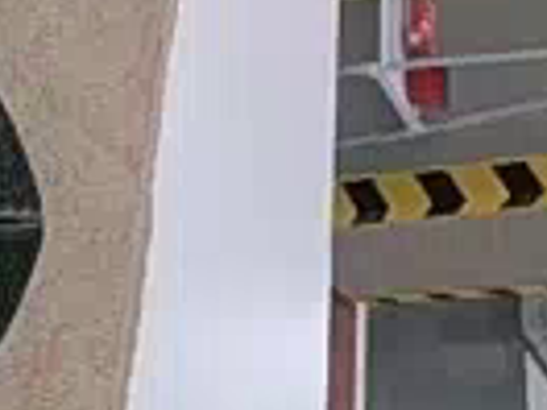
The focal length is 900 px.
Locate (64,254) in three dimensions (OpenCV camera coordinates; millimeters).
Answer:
(-55, 13, 242)

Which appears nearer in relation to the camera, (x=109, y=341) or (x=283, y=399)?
(x=109, y=341)

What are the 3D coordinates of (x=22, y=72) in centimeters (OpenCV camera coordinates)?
(-6.3, -3.4, 23.5)

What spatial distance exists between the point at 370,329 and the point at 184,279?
2.914 metres

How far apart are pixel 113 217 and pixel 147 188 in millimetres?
22

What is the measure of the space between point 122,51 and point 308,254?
19.8cm

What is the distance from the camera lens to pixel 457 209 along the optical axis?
213.0cm

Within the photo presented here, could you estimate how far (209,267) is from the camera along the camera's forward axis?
356mm

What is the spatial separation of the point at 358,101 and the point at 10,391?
2053 millimetres

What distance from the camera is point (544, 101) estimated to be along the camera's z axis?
1943 mm

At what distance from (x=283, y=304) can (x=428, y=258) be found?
2113 mm

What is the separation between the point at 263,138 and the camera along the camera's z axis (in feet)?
1.364

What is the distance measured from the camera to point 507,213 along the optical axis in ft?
7.072

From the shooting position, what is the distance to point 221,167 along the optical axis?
37.6 centimetres

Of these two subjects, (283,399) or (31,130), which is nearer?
(31,130)

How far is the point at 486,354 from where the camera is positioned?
507.1 centimetres

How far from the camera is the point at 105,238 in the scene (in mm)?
260

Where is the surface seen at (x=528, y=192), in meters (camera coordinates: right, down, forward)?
(0.595, -0.028, 2.055)

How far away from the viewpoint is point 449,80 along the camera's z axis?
201.5 cm

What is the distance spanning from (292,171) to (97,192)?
0.193m
